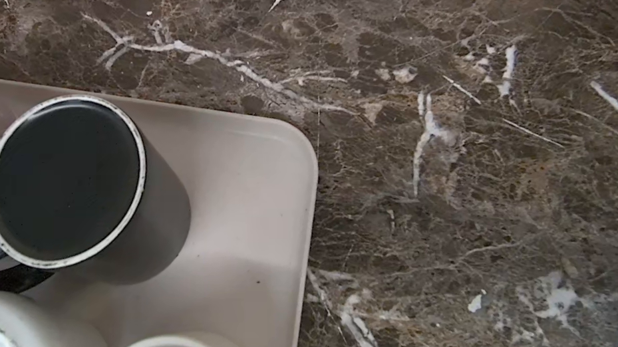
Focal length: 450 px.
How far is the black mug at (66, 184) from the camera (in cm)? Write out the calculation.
Actual size ≈ 7.9 cm
Endpoints: (60, 97), (72, 267)
Size in the image = √((72 - 60)² + (267 - 97)²) = 170 px
Distance = focal length · actual size / size in the image = 450 · 7.9 / 170 = 20.9 cm
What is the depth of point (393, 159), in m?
0.299
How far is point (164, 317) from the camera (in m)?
0.275
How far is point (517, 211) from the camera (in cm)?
28.0
